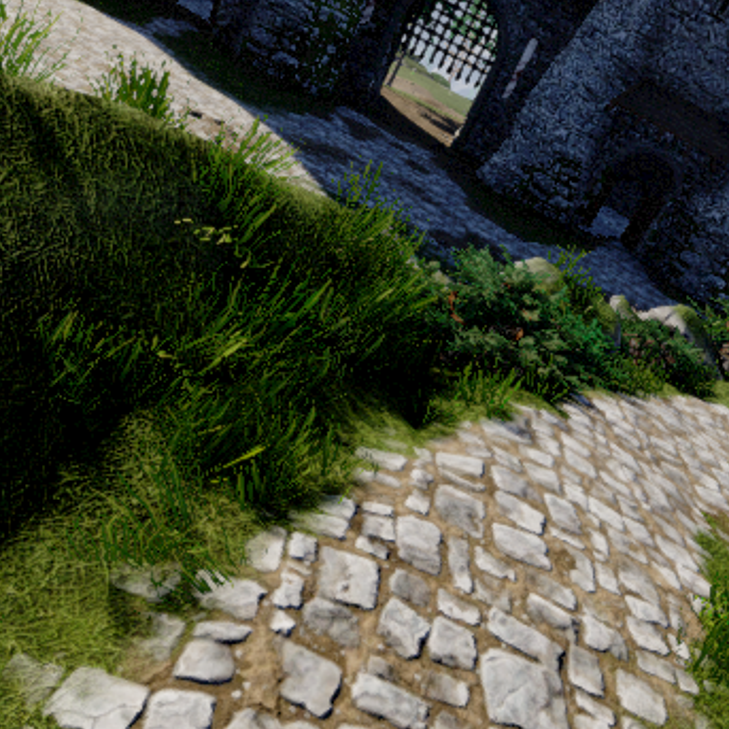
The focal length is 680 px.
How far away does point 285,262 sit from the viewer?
5.97 metres

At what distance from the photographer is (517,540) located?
15.1 ft

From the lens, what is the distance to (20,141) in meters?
4.35

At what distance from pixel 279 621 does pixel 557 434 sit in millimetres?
3743

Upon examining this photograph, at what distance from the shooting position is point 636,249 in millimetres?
28166

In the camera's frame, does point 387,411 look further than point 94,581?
Yes

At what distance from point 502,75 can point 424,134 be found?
4801mm

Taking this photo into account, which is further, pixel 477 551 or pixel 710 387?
pixel 710 387

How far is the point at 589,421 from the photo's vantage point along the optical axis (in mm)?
7224

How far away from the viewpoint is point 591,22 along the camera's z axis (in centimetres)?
2425

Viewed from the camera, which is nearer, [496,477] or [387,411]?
[496,477]

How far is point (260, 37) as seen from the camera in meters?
26.4

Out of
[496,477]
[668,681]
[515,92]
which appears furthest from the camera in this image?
[515,92]

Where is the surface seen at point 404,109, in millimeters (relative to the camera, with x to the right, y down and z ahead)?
(2246, -13581, 34934)

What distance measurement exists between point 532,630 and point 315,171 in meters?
16.1

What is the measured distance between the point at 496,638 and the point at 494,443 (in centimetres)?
208

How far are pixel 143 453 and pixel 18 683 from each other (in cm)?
129

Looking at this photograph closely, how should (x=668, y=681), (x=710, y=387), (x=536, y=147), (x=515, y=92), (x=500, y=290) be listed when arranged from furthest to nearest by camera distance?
(x=515, y=92) → (x=536, y=147) → (x=710, y=387) → (x=500, y=290) → (x=668, y=681)

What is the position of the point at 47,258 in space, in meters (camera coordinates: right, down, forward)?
(-1.76, -0.62, 4.06)

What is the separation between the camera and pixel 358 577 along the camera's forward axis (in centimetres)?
382

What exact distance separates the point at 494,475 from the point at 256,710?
254 cm

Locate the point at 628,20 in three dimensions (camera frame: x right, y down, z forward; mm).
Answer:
(9939, -12979, 23489)

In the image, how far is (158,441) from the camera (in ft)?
13.6
